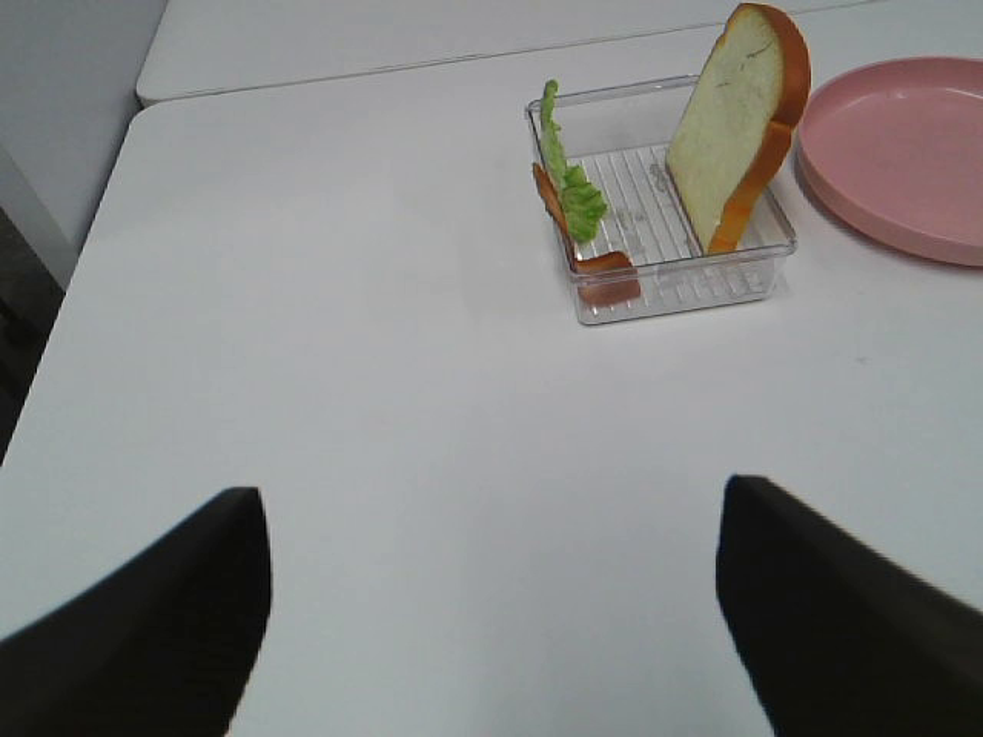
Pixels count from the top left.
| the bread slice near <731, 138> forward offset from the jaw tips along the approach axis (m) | 0.38 |
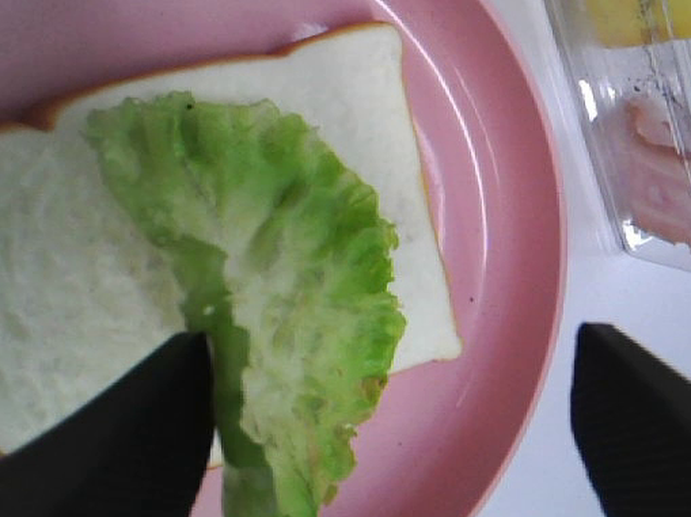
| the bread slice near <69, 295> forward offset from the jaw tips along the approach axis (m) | 0.03 |
